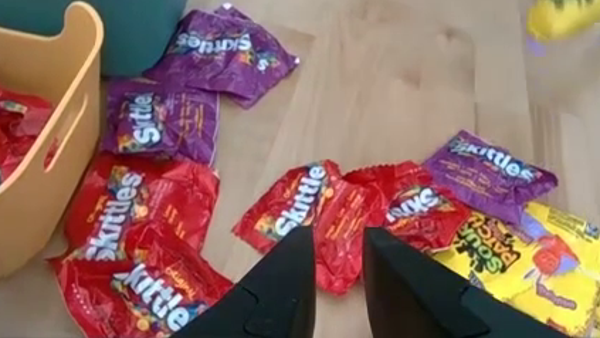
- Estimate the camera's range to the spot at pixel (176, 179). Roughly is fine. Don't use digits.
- twenty-seven centimetres
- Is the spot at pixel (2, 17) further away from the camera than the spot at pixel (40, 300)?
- yes
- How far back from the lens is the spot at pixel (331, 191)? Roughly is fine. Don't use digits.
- twenty-seven centimetres
